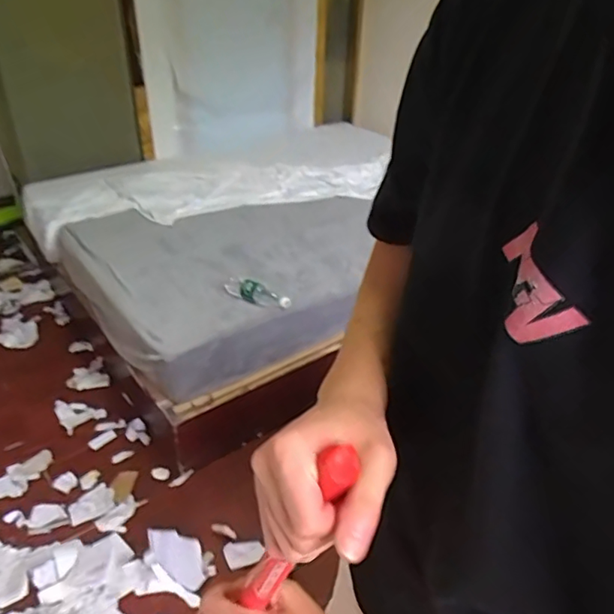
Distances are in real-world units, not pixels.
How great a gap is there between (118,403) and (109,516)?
1.537ft

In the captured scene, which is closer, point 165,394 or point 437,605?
point 437,605

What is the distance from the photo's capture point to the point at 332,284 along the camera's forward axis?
6.084ft

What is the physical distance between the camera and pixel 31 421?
182.9cm

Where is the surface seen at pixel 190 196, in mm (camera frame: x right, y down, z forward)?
(-506, -480, 2386)

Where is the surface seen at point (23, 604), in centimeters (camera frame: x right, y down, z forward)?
(-68.2, 71.6, 132.5)

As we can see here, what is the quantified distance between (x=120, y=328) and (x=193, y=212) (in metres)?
0.775

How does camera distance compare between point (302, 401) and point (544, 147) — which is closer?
point (544, 147)

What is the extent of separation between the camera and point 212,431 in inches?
65.00

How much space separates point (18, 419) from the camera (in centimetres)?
183.4

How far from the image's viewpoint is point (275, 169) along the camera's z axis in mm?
2790

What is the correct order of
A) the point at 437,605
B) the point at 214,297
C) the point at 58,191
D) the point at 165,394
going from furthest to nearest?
the point at 58,191
the point at 214,297
the point at 165,394
the point at 437,605

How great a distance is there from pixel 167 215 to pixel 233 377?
83.0 cm

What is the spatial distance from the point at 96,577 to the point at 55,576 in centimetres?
10.3

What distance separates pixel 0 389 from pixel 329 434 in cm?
196.4

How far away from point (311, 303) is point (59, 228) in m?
1.061

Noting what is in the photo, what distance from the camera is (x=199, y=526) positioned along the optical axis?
5.111 ft

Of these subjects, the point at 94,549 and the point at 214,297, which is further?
the point at 214,297

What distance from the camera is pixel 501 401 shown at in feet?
0.894

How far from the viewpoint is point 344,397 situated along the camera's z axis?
1.175ft

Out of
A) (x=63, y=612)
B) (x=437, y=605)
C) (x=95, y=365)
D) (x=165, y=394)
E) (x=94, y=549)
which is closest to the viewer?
(x=437, y=605)

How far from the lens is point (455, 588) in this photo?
12.58 inches

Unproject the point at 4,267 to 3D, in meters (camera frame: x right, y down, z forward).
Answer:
(-1.401, -0.183, 2.551)
